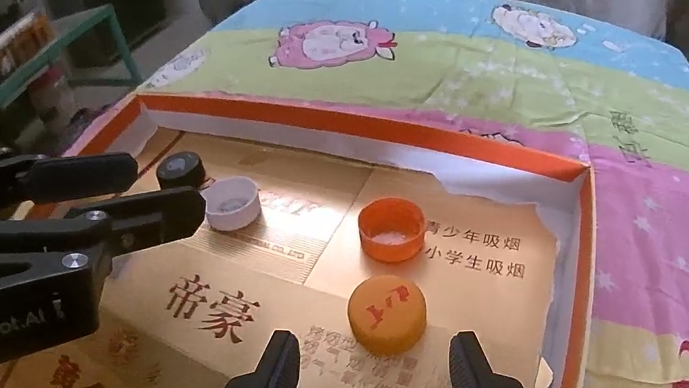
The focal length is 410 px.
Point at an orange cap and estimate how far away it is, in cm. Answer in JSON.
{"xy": [386, 306], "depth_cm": 15.1}
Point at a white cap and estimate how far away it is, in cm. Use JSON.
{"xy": [233, 202], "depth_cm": 19.7}
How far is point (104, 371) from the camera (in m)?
0.15
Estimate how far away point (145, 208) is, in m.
0.12
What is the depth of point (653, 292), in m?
0.17
